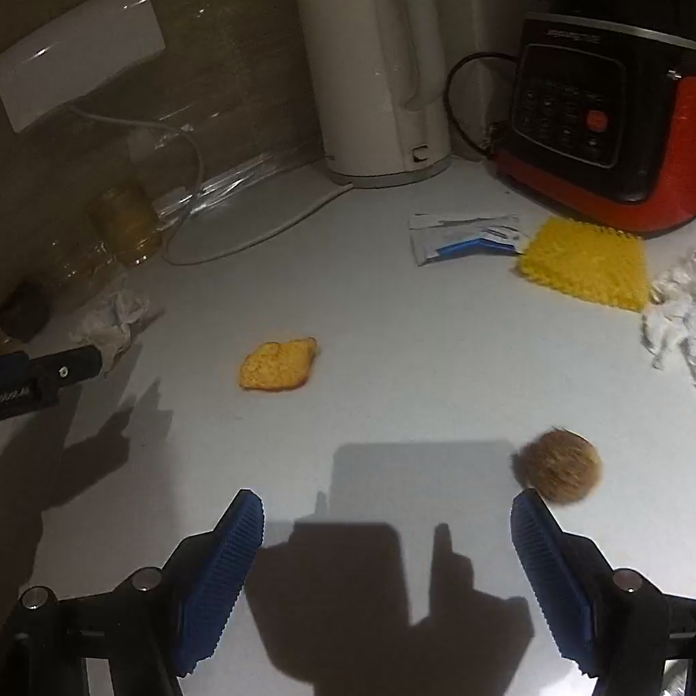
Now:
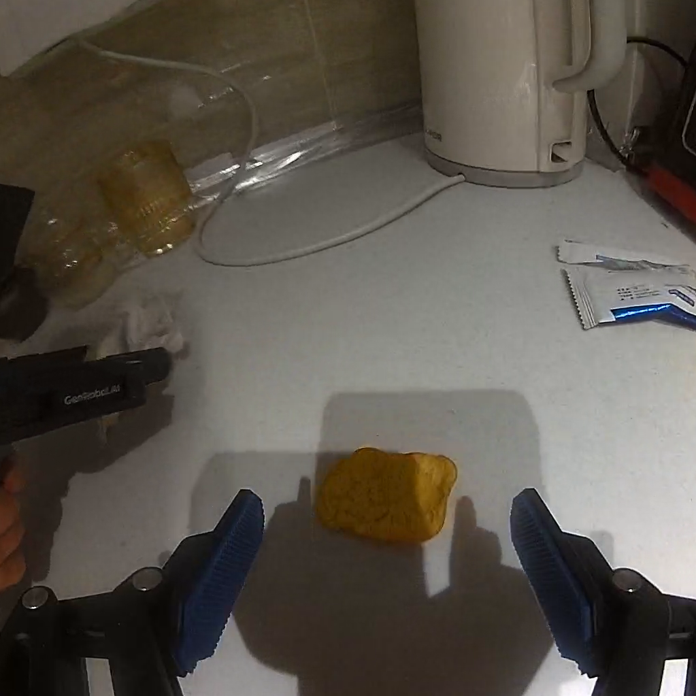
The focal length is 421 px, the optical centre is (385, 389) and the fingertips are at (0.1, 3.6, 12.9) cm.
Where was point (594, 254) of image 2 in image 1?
[437, 220]
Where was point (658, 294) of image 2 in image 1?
[473, 234]
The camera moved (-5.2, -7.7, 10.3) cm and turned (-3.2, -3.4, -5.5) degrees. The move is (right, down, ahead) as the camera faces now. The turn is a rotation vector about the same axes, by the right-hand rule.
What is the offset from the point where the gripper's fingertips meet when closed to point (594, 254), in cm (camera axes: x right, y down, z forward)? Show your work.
In image 1: (437, 220)
Lens distortion: too large to triangulate
Depth ≈ 23.5 cm
Right of the camera ≈ 13.4 cm
Down from the camera ≈ -8.6 cm
From the fingertips = (right, down, depth) − fingertips = (13.4, -8.6, 23.5) − (0.1, 3.6, 12.9) = (13.3, -12.2, 10.6) cm
Is that point where the fingertips would close? no
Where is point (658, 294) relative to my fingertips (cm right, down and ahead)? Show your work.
In image 1: (473, 234)
Lens distortion: too large to triangulate
Depth ≈ 19.0 cm
Right of the camera ≈ 14.9 cm
Down from the camera ≈ -5.2 cm
From the fingertips = (right, down, depth) − fingertips = (14.9, -5.2, 19.0) − (0.1, 3.6, 12.9) = (14.8, -8.8, 6.1) cm
Is that point where the fingertips would close? no
